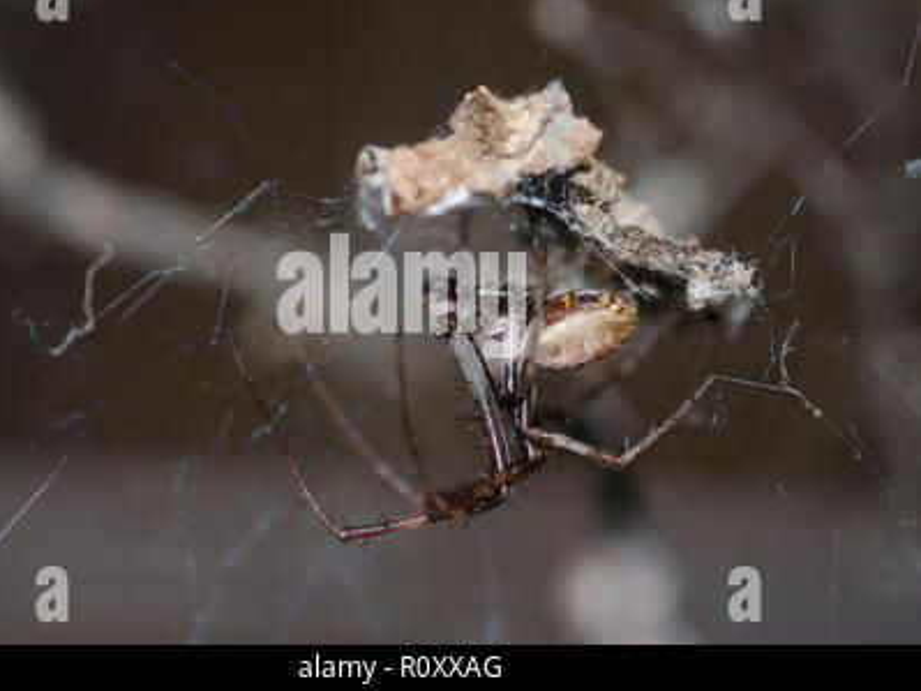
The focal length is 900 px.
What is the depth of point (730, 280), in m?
0.03
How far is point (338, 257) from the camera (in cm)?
4.2
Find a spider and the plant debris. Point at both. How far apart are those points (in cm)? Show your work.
Spider: at (492, 398), depth: about 3.2 cm
Plant debris: at (513, 174), depth: about 2.8 cm
Difference in the image plane: about 0.7 cm
Depth difference = 3.2 - 2.8 = 0.4 cm
Straight-line distance = sqrt(difference in the image plane^2 + depth difference^2) = sqrt(0.7^2 + 0.4^2) = 0.8 cm
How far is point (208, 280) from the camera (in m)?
0.04
